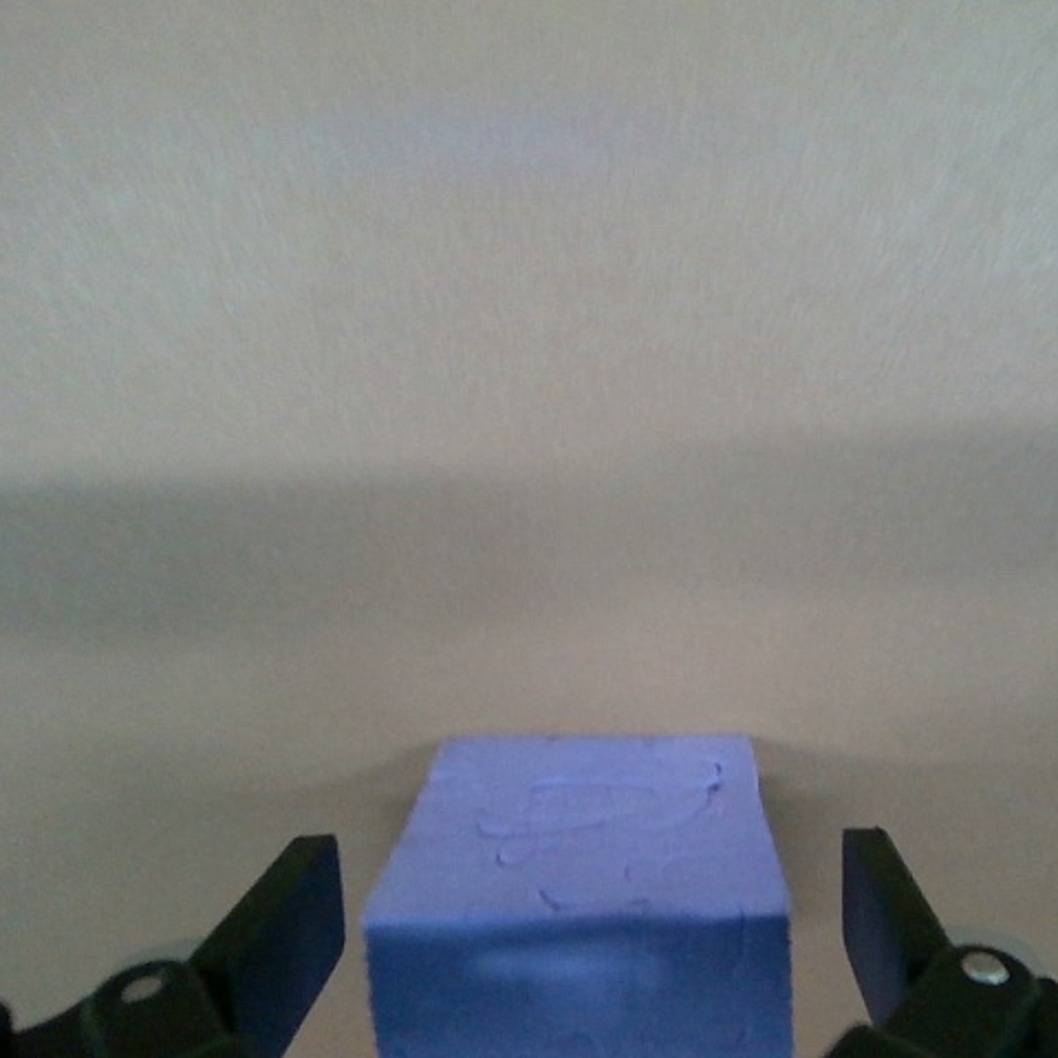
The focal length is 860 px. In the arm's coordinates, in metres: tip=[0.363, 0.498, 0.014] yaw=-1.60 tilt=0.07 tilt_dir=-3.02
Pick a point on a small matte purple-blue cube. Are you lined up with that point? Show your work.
Small matte purple-blue cube: at (576, 893)
Where the gripper would land: (595, 842)
Error right in the image ≈ 0.000 m
Error up in the image ≈ 0.015 m (measured in the arm's xy plane; from this camera angle, the point appears below the landing spot)
Image right, in the arm's axes = (cos(yaw), sin(yaw)) = (cos(-1.60), sin(-1.60)) = (-0.029, -1.000)
Image up, in the arm's axes = (-sin(yaw), cos(yaw)) = (1.000, -0.029)
Move = error right * image right + error up * image up = 0.000 * (-0.029, -1.000) + 0.015 * (1.000, -0.029) = (0.015, 0.000) m
Target = tip + move = (0.363, 0.498) + (0.015, 0.000) = (0.378, 0.498) m
Length of the move = sqrt(0.015^2 + 0.000^2) = 0.015 m
Lined up (within 0.02 m)? 0.015 < 0.02, so yes
